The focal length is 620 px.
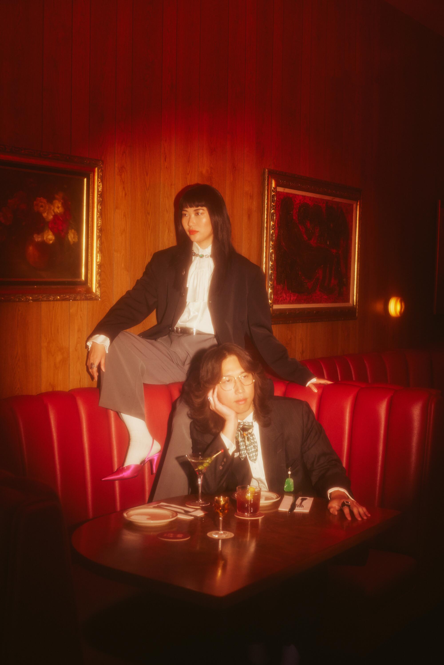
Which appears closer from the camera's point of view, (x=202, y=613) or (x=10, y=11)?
(x=202, y=613)

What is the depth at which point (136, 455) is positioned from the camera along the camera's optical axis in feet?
9.23

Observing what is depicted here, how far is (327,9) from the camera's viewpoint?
4.57 m

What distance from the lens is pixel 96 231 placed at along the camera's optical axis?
10.2 feet

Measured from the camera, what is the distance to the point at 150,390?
10.0 ft

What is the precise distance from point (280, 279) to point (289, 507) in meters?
2.37

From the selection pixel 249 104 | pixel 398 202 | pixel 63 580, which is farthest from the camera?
pixel 398 202

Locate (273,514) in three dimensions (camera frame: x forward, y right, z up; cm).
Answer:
(202, 17, -59)

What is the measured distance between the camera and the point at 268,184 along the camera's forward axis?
161 inches

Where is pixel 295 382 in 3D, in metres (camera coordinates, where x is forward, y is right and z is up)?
(3.25, 0.38, -0.26)

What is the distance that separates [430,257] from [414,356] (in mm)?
1384

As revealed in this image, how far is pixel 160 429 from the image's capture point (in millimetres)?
3023

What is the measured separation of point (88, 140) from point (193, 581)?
2271 mm

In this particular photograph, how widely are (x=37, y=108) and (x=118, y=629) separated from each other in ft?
7.26

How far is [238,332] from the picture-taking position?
11.0 feet

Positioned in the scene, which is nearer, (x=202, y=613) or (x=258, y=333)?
(x=202, y=613)

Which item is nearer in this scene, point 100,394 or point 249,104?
point 100,394

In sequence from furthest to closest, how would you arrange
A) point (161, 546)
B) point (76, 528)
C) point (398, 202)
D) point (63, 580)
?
point (398, 202) → point (76, 528) → point (161, 546) → point (63, 580)

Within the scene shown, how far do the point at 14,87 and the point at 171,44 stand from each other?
1090 millimetres

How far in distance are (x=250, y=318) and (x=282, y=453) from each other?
41.4 inches

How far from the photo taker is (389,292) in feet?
17.8

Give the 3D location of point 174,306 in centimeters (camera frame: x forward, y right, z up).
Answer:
(325, -25, 14)

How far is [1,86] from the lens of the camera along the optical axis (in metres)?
2.70
